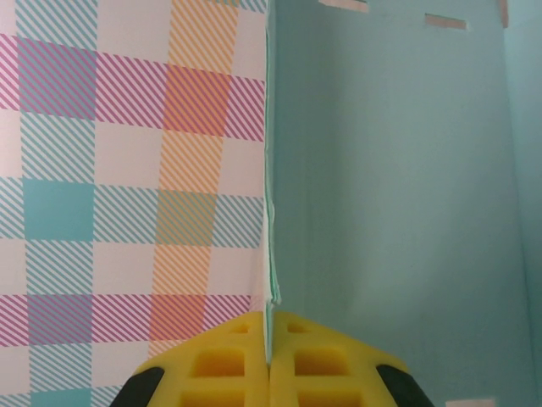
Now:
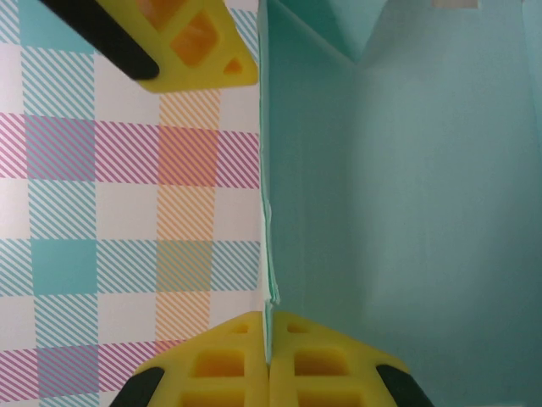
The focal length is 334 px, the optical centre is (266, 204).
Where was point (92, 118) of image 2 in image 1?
[94, 48]
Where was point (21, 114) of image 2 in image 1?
[13, 36]
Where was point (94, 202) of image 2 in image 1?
[93, 143]
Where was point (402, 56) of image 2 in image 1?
out of view
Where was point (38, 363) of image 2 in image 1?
[29, 310]
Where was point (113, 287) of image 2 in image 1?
[109, 235]
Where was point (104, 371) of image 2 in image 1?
[98, 322]
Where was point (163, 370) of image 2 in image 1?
on the gripper
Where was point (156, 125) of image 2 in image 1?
[164, 64]
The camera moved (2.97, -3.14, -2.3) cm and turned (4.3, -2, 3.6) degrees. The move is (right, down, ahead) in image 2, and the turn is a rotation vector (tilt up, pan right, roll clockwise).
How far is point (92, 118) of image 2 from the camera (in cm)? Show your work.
Match in image 1: (94, 48)
Lens distortion: small
With the camera's turn undone = (94, 48) rotated by (-4.3, 2, -3.6) degrees = (105, 90)
Shift in y = 90 - 118 = -28 px
Pixels from centre = 90 - 204 = -114 px
Depth = (focal length * move down - pixels from centre * move ahead) / shift = (334 * (-3.14) - (-114) * (-2.3)) / (-28) = (-1048.76 - 262.2) / (-28) = -1310.96 / (-28) = 46.8 cm
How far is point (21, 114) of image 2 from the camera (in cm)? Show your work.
Match in image 1: (13, 36)
Lens distortion: small
With the camera's turn undone = (13, 36) rotated by (-4.3, 2, -3.6) degrees = (30, 85)
Shift in y = 85 - 114 = -29 px
Pixels from centre = 85 - 204 = -119 px
Depth = (focal length * move down - pixels from centre * move ahead) / shift = (334 * (-3.14) - (-119) * (-2.3)) / (-29) = (-1048.76 - 273.7) / (-29) = -1322.46 / (-29) = 45.6 cm
